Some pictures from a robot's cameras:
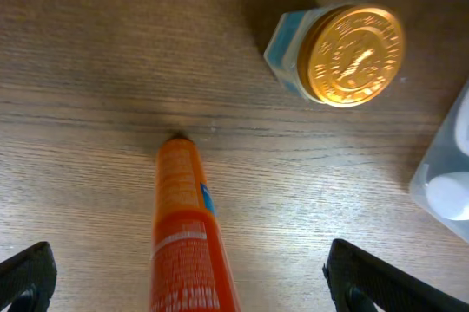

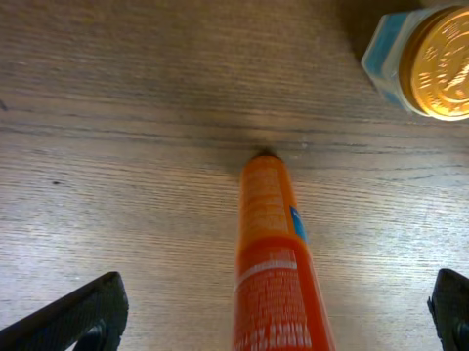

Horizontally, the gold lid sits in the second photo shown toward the right.
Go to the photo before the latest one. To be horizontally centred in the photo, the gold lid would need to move left.
